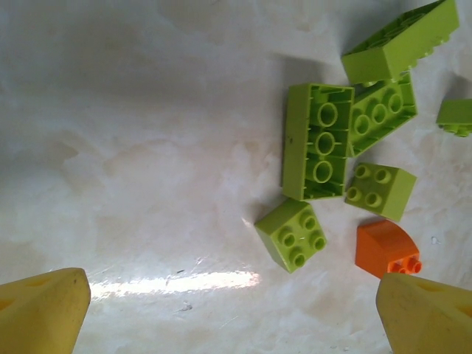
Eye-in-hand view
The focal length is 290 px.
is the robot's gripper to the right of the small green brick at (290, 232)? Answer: Nope.
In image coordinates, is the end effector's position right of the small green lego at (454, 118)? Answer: Nope.
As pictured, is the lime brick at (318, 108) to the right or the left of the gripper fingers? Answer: Right.
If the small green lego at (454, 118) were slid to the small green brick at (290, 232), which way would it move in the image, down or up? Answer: Down.
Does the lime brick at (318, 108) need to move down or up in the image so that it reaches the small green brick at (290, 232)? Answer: Down.
